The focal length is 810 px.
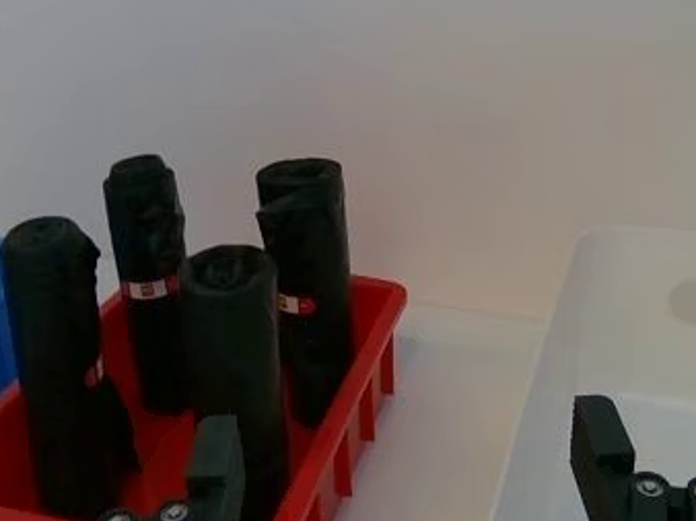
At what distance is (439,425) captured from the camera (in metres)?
0.51

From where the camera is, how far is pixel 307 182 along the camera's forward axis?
0.43 meters

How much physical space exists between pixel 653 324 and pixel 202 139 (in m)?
0.36

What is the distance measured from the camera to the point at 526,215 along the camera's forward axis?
57.2cm

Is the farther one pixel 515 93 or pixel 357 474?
pixel 515 93

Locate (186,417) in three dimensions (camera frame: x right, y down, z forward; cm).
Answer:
(-9.9, 9.6, 52.0)

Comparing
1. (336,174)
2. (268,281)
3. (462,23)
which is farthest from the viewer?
(462,23)

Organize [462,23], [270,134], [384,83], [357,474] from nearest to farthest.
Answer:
1. [357,474]
2. [462,23]
3. [384,83]
4. [270,134]

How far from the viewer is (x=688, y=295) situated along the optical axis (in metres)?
0.48

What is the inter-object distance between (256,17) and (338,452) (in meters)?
0.31

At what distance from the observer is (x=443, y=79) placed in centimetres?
54.4

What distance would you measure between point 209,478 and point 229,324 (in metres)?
0.19

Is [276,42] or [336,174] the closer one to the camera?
[336,174]

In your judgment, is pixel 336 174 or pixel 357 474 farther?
pixel 357 474

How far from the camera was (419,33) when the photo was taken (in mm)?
535

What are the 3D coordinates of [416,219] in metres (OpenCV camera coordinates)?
(0.052, -0.031, 0.604)

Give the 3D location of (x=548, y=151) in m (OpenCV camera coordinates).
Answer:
(0.137, -0.075, 0.543)

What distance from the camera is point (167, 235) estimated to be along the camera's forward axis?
46.8cm

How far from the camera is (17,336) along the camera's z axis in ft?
1.27

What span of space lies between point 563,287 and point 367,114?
0.728 ft

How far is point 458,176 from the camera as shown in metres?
0.57

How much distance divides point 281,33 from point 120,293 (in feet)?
0.69

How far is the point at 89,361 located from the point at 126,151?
299 mm
